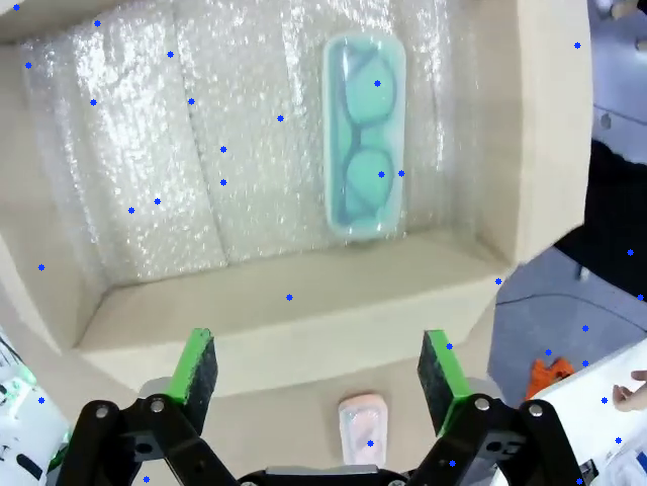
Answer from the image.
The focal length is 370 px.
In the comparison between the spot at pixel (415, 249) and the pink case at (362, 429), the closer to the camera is the spot at pixel (415, 249).
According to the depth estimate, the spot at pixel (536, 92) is 20.6 cm from the camera.
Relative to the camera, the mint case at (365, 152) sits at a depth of 26.5 cm.
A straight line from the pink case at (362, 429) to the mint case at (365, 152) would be 35.2 cm long.
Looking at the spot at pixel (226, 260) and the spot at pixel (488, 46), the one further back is the spot at pixel (226, 260).
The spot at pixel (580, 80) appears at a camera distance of 23.0 cm.
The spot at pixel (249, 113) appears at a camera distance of 26.4 cm.
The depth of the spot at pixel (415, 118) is 27.6 cm.
